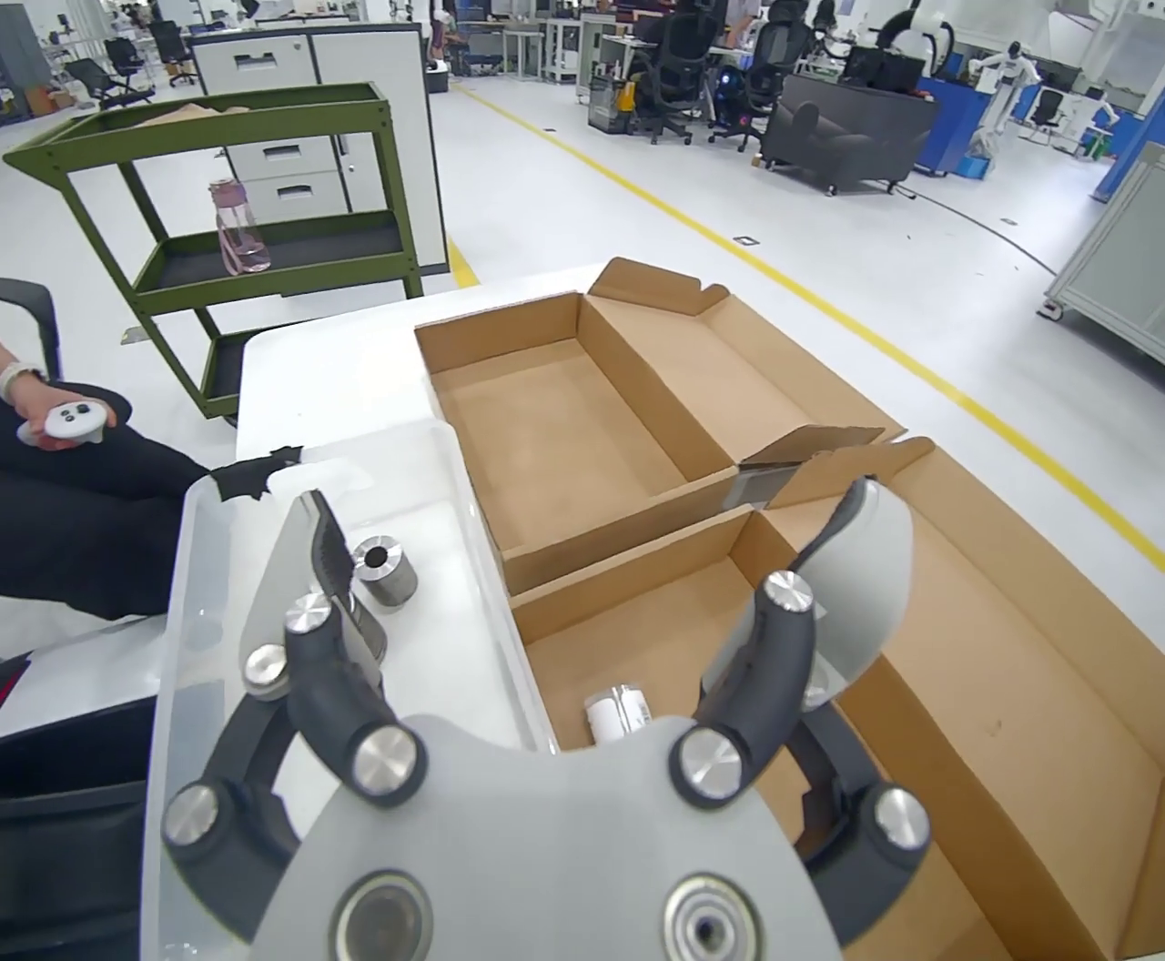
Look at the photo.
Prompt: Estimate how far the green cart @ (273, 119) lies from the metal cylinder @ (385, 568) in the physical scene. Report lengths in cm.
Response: 96.6 cm

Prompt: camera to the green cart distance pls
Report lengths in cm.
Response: 78.5 cm

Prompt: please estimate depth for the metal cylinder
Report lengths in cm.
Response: 32.0 cm

